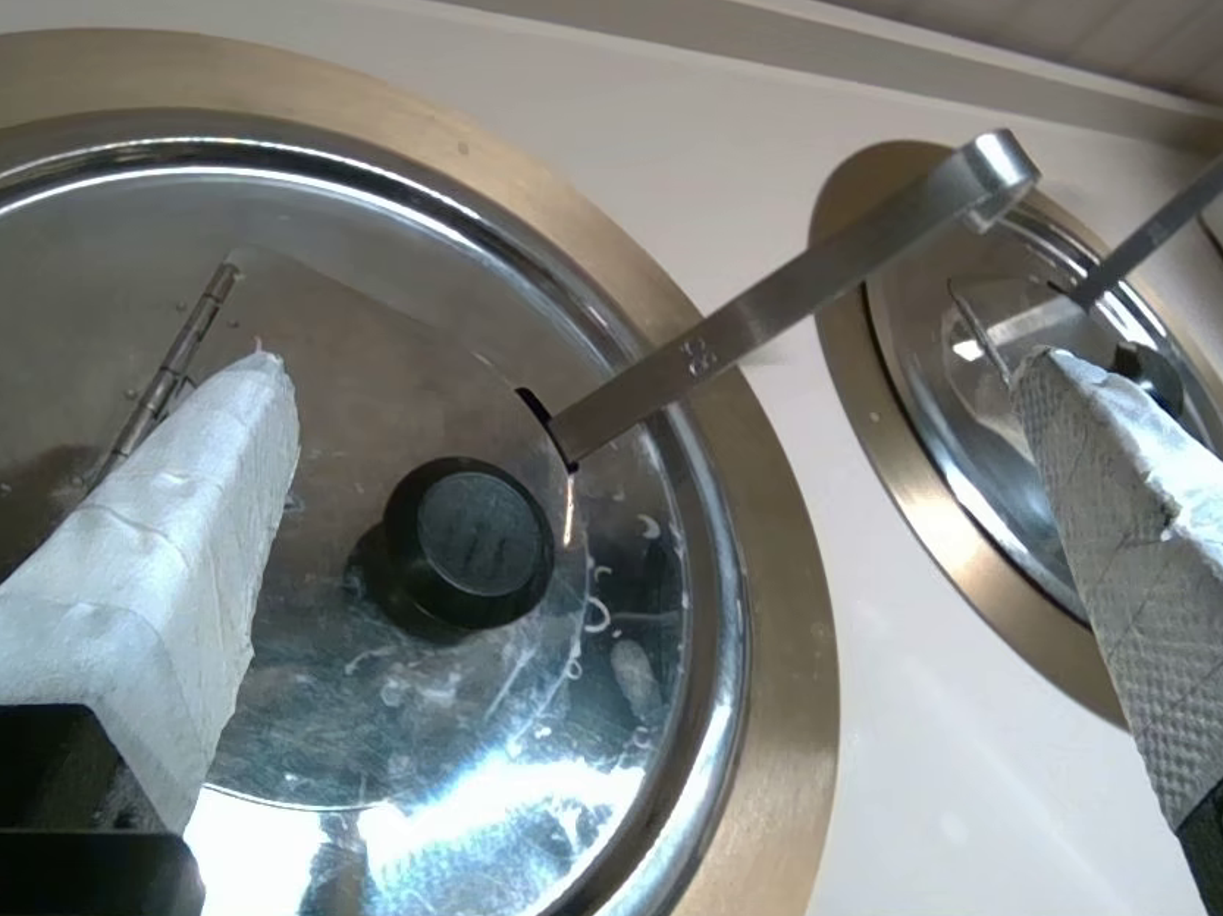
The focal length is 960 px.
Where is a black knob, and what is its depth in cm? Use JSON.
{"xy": [454, 554], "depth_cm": 22.1}
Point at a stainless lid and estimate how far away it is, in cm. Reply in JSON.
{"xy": [499, 774], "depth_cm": 22.1}
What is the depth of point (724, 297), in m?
0.360
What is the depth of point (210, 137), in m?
0.265
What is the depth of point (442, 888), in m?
0.202
